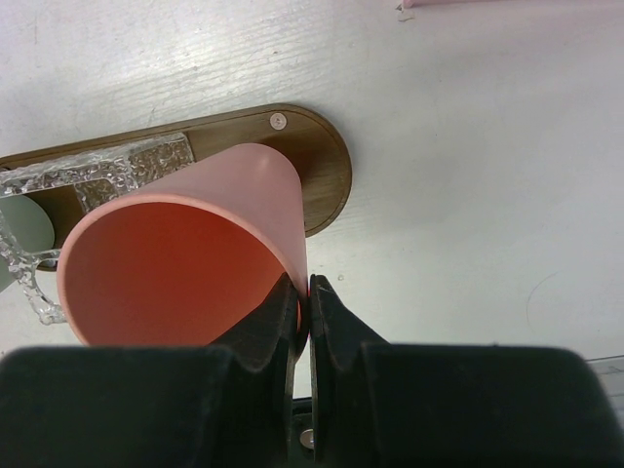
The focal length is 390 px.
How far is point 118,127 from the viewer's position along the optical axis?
11.83 inches

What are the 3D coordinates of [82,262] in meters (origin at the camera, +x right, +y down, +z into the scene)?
(-0.079, 0.010, 0.132)

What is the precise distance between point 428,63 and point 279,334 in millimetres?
243

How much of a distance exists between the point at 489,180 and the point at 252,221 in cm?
23.6

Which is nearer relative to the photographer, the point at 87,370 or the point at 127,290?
the point at 87,370

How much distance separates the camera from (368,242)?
0.320 meters

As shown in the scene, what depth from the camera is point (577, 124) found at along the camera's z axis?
27.0 cm

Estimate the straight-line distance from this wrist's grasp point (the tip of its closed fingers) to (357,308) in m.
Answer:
0.209

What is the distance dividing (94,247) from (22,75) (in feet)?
0.808

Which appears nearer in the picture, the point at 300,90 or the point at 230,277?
the point at 230,277

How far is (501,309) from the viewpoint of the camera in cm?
33.4

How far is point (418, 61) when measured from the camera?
0.263 m

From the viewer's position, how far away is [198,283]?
0.191 metres

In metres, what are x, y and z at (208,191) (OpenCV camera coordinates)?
(-0.032, -0.013, 0.121)

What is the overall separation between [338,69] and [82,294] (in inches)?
8.54

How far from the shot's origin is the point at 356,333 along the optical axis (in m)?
0.085

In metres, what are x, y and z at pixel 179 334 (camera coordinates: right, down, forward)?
(-0.056, 0.044, 0.166)

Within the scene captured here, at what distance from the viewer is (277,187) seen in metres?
0.177

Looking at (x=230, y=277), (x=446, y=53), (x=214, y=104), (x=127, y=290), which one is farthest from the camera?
(x=214, y=104)

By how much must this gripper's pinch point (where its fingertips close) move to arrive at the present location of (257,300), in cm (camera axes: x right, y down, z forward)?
(-2.3, 1.5, 4.1)

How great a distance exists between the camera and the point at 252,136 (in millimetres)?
267

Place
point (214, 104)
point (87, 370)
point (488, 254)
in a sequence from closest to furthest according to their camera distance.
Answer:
point (87, 370) → point (214, 104) → point (488, 254)

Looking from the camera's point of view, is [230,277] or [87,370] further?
[230,277]

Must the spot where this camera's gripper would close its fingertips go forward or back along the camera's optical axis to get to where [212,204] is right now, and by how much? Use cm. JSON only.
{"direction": "back", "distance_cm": 3.7}

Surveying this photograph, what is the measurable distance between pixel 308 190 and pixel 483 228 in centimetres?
14.5

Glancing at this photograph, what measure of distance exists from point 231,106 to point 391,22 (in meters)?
0.126

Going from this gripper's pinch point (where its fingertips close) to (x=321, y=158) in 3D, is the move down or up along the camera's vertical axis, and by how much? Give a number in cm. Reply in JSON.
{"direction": "up", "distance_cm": 7.1}
